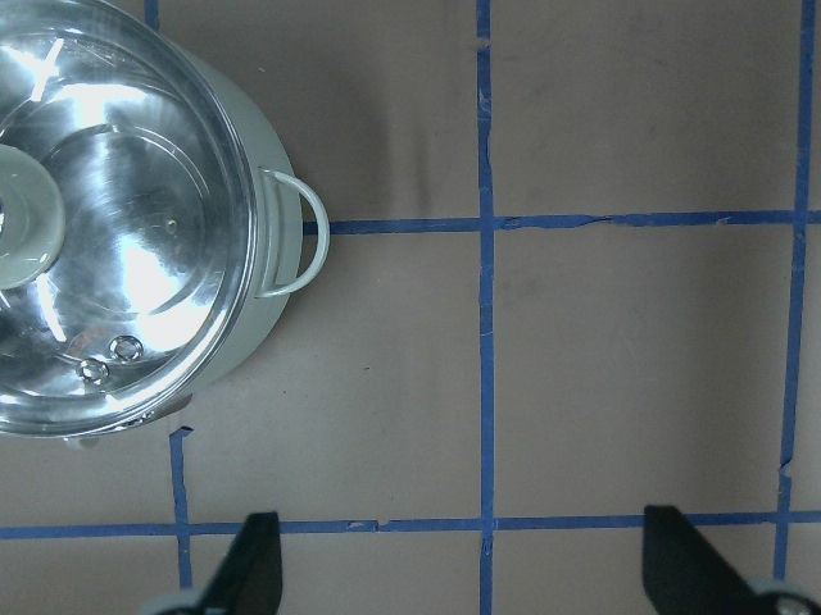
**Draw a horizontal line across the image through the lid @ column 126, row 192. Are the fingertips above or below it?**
Below.

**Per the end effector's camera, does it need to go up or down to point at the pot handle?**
up

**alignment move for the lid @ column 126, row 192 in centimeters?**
left: 21, up: 11

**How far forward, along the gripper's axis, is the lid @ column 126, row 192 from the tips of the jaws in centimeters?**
26

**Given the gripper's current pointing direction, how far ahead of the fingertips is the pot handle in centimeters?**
18

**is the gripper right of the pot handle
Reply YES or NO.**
YES.

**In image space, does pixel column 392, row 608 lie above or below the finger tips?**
Below.

